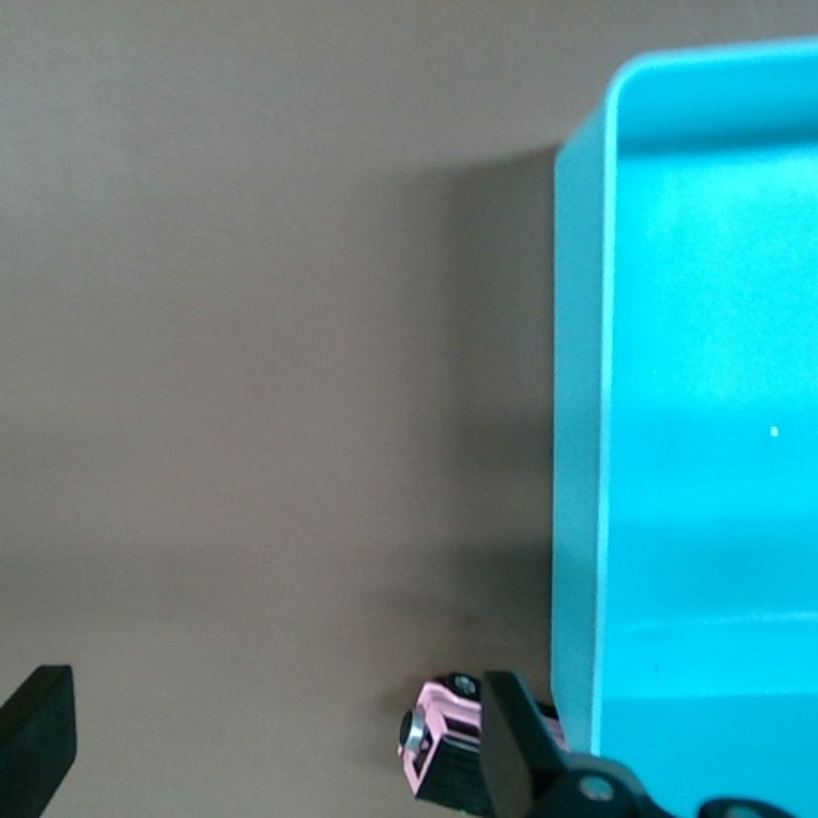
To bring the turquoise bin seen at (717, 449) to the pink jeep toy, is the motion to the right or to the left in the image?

Left.

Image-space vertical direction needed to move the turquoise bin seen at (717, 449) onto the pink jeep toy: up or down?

Down.

